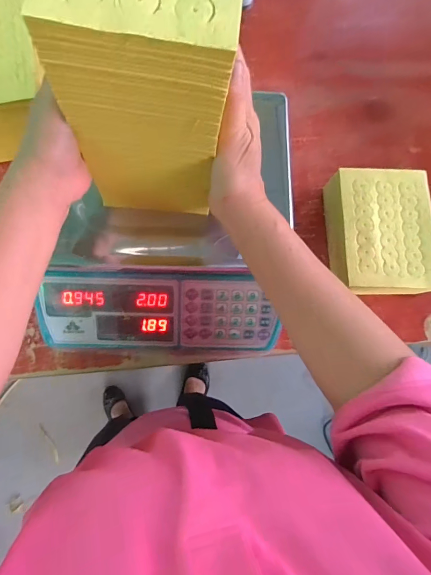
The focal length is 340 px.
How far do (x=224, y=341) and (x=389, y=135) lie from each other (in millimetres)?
404

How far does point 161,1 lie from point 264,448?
12.66 inches

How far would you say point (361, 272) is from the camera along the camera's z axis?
43.1 centimetres

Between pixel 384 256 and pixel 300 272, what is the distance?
0.623 ft

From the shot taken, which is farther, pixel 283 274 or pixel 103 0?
pixel 283 274

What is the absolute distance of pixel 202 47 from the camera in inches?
7.36

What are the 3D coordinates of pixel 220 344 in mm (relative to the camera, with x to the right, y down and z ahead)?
(5, 70, 432)

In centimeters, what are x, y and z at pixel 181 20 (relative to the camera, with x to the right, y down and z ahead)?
(-2.0, -15.0, 18.6)

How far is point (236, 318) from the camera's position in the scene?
1.369ft

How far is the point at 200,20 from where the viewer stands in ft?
0.614

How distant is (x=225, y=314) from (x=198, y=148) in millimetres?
202

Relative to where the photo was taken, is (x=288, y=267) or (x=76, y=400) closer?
(x=288, y=267)

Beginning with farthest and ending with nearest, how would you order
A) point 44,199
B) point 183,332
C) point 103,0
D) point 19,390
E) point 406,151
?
point 19,390
point 406,151
point 183,332
point 44,199
point 103,0

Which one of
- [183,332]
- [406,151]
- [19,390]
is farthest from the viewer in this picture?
[19,390]

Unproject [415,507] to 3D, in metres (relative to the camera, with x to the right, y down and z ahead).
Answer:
(0.129, 0.142, 0.233)

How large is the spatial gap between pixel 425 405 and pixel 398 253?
22.3cm

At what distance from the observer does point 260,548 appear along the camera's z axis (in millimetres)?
188

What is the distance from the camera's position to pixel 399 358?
30.4 centimetres

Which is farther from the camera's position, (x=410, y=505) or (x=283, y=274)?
(x=283, y=274)

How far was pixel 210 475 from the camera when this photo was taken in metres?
0.241

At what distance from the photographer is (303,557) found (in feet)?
0.616

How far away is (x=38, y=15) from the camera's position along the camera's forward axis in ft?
0.569

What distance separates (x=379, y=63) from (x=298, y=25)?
144mm
